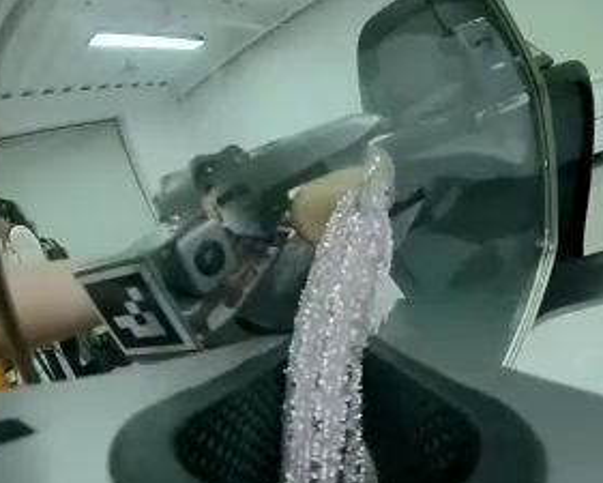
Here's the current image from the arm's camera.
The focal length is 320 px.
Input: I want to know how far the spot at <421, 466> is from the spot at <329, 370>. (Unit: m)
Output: 0.036 m
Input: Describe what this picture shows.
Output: A long, sparkly silver-white item hangs in front of the camera in a room, with a hand-held device bearing a black-and-white marker, an arm and office-like chairs behind it.
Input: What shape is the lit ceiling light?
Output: The ceiling light is a long, narrow rectangle.
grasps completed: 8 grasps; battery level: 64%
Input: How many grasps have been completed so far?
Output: 8 grasps
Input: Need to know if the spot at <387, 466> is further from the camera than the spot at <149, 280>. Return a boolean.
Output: false
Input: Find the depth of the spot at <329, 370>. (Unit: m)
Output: 0.093 m
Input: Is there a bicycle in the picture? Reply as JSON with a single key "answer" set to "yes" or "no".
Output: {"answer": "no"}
